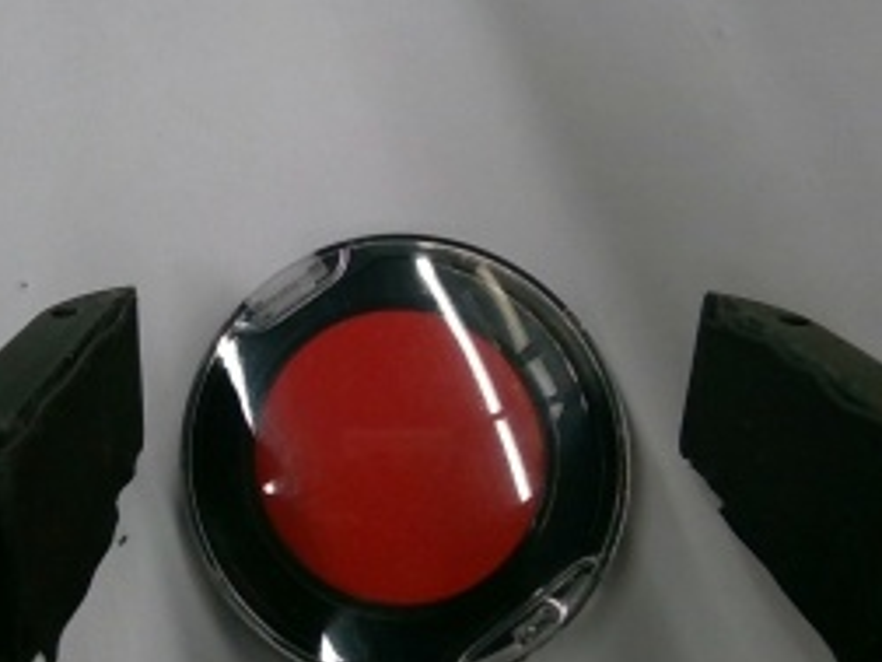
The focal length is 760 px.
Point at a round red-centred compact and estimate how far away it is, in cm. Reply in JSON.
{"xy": [407, 432], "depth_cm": 10.7}
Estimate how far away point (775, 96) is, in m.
0.129
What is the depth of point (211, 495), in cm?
10.6
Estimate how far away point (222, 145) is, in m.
0.128
